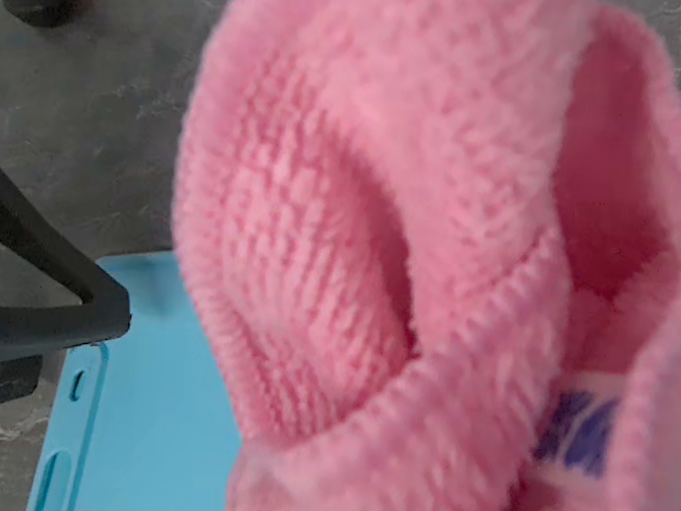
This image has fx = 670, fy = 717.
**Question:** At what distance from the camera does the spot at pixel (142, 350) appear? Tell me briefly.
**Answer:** Its depth is about 26 cm.

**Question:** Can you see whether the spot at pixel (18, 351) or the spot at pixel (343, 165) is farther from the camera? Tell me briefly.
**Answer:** The spot at pixel (18, 351) is deeper.

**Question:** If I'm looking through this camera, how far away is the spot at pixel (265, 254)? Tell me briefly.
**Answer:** Its depth is about 7 cm.

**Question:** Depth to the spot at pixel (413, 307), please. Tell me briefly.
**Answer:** About 7 cm from the camera.

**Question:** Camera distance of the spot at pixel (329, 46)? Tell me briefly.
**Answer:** Approximately 6 cm.

